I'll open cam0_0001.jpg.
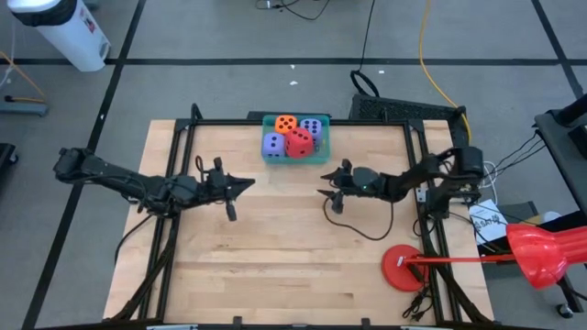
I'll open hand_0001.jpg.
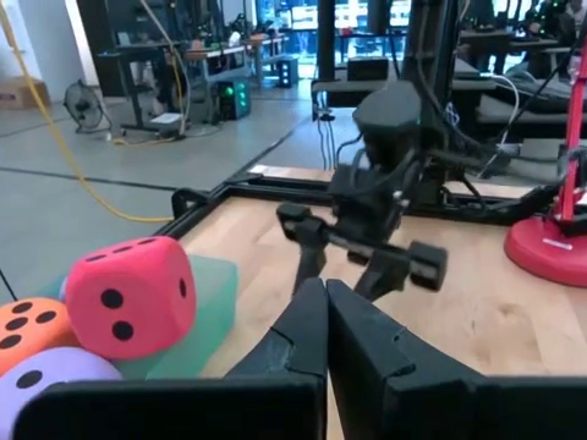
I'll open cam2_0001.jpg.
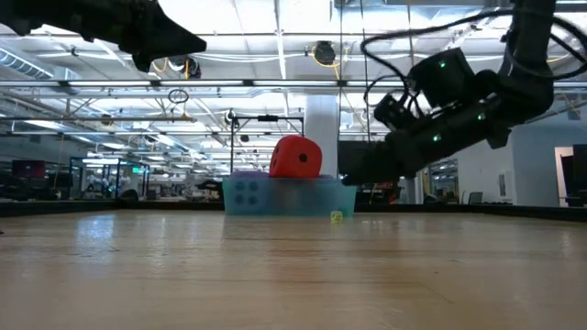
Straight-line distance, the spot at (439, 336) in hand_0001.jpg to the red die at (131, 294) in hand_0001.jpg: 31 cm.
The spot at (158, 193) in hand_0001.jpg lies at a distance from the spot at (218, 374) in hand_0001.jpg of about 274 cm.
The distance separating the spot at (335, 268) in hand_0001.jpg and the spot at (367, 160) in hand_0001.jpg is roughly 18 cm.
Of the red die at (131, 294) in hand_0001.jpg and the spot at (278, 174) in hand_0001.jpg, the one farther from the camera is the spot at (278, 174) in hand_0001.jpg.
